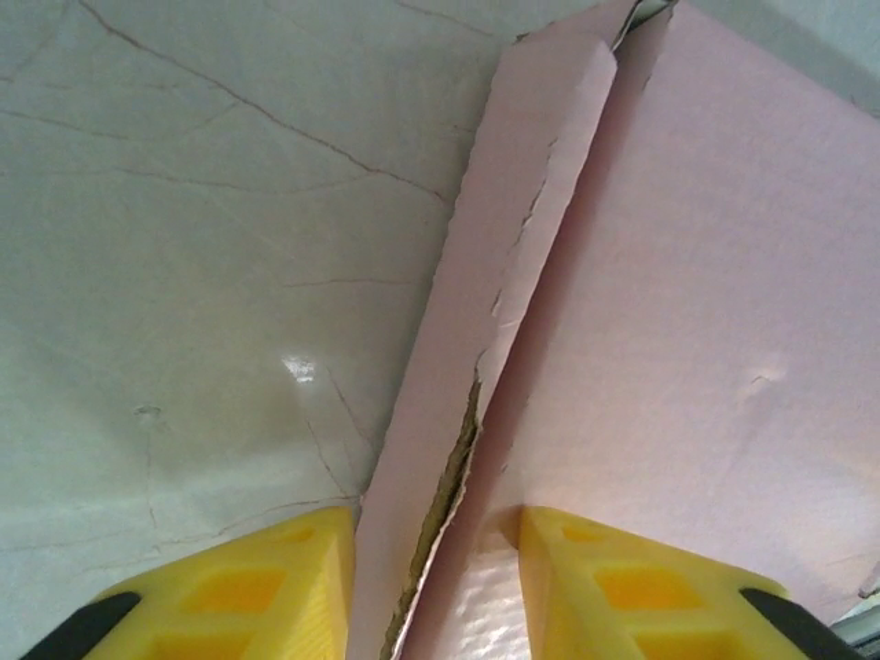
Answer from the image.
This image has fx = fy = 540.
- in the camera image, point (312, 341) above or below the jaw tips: above
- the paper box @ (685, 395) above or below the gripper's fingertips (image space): above
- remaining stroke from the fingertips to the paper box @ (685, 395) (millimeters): 17
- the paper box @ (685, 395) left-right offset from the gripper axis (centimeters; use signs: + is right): 4.7
